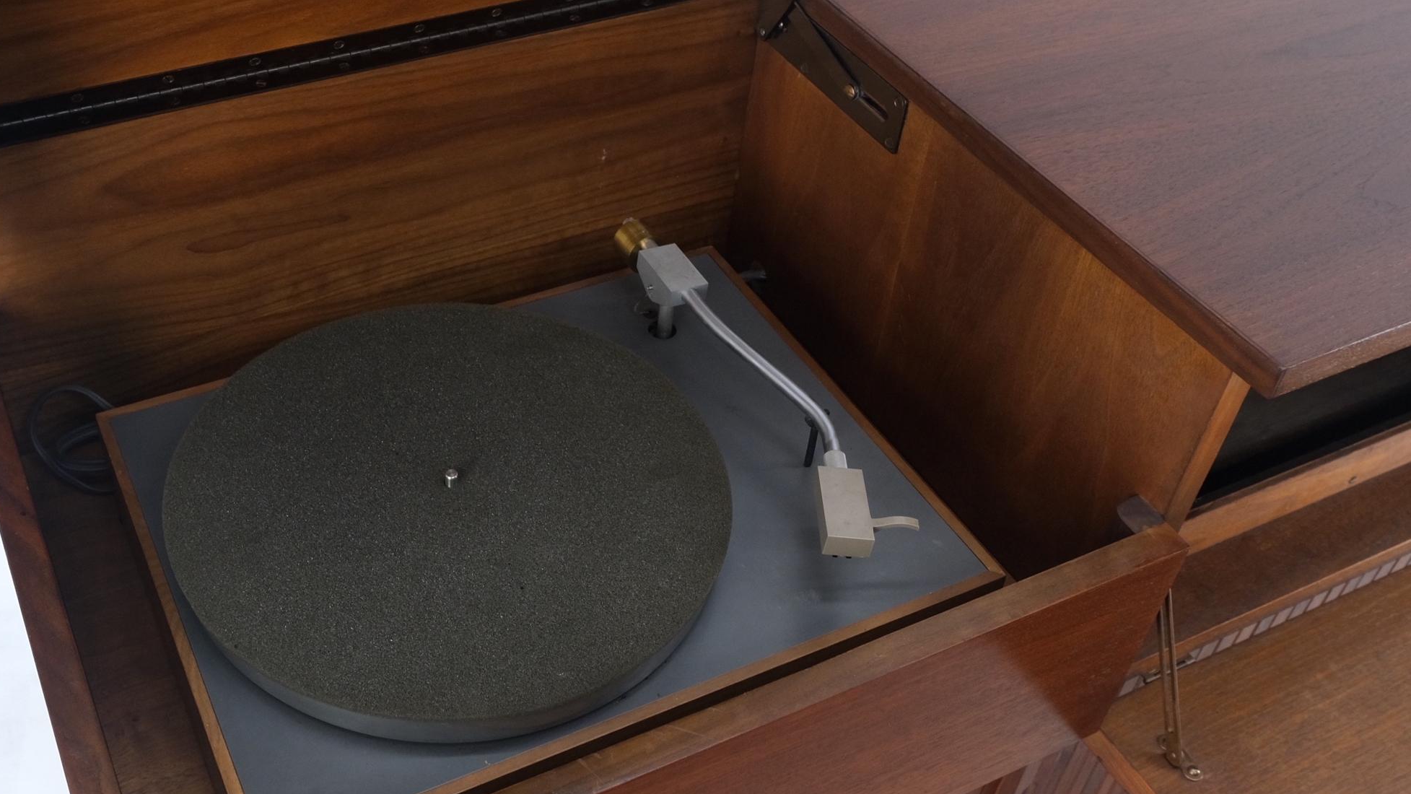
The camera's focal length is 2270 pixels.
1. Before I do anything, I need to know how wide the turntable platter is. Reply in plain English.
About 296 mm.
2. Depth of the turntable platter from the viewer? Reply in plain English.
1184 mm.
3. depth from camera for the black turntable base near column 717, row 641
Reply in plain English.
Depth: 1184 mm.
